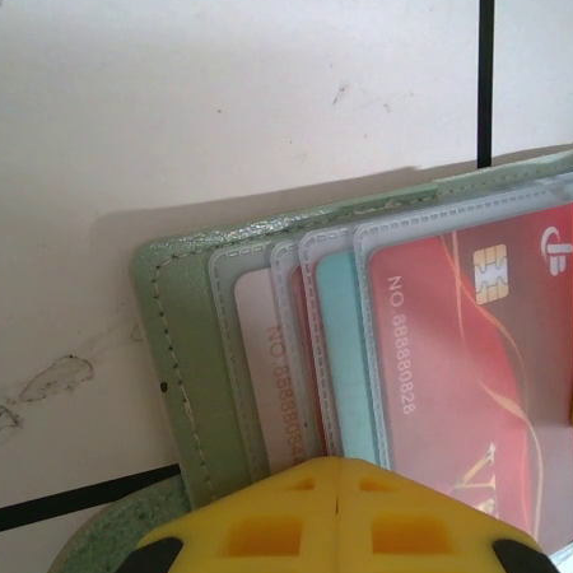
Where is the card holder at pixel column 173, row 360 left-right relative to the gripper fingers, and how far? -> 2.7 cm to the left.
